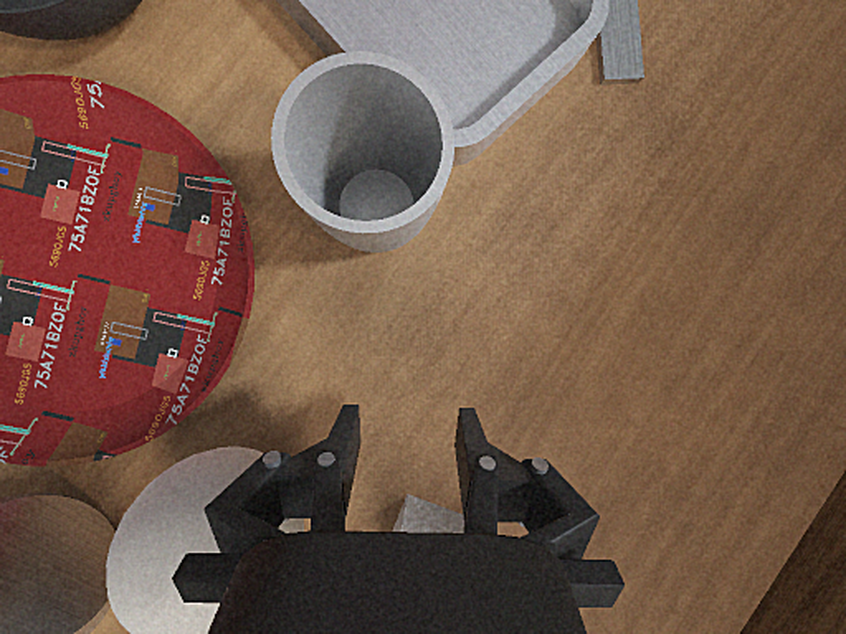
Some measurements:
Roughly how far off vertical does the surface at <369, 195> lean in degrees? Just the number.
90

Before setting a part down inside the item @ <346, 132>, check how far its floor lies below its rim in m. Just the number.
0.064

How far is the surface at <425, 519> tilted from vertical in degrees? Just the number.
30

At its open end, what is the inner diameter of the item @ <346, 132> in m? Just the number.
0.049

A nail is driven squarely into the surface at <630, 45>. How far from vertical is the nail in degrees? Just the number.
0

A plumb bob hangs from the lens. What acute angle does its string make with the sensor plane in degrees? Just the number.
86

